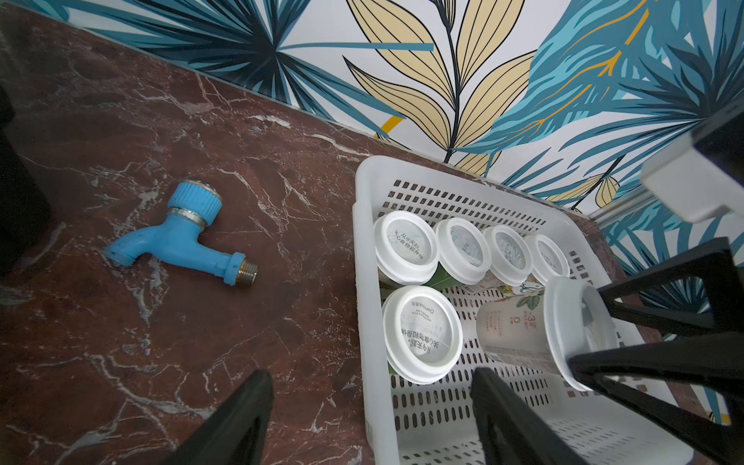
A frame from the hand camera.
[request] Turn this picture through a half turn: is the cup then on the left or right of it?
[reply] Left
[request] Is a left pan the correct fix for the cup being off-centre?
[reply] No
